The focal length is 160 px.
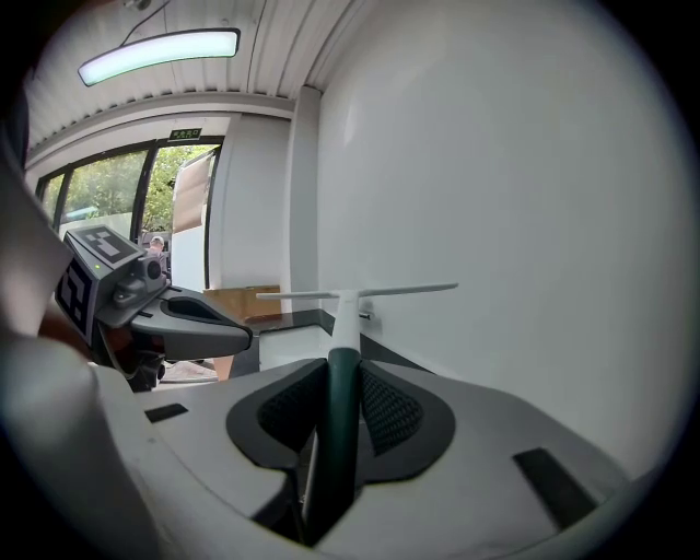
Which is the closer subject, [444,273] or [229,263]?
[444,273]

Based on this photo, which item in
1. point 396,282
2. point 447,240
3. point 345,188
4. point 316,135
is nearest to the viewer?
point 447,240

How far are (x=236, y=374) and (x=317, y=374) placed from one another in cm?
45.3

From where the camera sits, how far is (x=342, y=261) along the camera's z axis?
0.824 m

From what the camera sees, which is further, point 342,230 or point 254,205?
point 254,205

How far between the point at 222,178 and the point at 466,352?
184.7 cm

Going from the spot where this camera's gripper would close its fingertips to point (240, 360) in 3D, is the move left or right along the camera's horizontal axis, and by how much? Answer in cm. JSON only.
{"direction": "left", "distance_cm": 34.9}

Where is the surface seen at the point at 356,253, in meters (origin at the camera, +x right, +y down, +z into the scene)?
(0.024, -0.114, 0.712)

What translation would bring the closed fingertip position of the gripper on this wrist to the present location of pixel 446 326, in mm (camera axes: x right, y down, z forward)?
(244, 63, 259)

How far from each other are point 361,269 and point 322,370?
0.598m

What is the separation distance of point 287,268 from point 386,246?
2.672ft

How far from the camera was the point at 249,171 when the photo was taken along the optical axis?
114.6cm

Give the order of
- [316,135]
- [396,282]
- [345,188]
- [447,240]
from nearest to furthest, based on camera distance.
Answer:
[447,240] < [396,282] < [345,188] < [316,135]

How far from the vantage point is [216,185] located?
1.044 meters

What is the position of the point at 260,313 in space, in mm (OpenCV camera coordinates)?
(-761, 288, 1288)

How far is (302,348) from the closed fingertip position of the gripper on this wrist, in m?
0.601

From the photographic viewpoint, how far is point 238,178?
1119mm

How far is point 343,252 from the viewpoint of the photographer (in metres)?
0.806

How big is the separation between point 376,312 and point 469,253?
0.392 metres

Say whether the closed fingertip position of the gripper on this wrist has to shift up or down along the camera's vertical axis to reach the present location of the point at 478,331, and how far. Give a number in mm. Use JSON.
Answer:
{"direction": "down", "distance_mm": 59}

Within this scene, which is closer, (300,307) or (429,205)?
(429,205)

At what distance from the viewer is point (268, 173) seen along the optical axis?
1.213 metres

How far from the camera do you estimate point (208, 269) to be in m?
1.387

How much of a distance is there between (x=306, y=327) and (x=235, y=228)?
1046mm

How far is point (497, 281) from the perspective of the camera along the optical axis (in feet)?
0.853

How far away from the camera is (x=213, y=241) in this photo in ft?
3.600

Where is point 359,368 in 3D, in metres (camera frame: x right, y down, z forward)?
(0.006, 0.058, 0.100)
